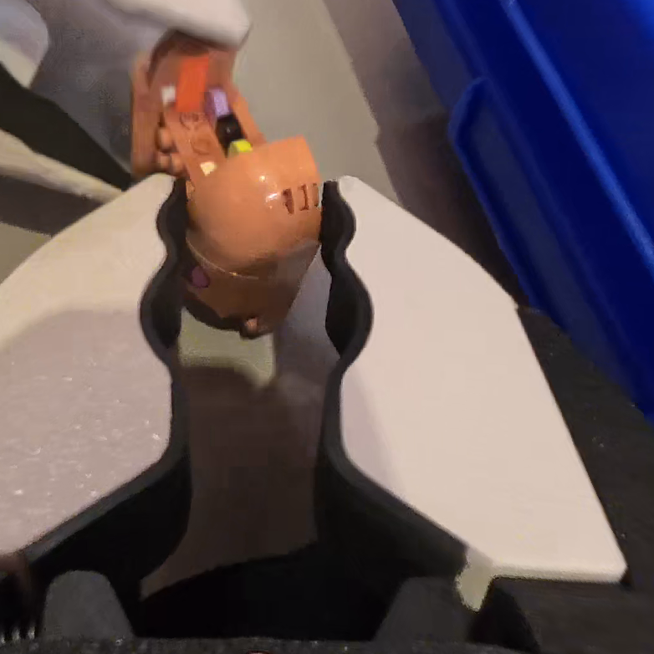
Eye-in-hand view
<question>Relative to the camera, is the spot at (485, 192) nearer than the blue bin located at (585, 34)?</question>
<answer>No</answer>
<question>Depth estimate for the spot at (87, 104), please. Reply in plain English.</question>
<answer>I'd say 19.4 cm.</answer>
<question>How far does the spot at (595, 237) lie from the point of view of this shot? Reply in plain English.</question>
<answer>Looks like 13.4 cm.</answer>
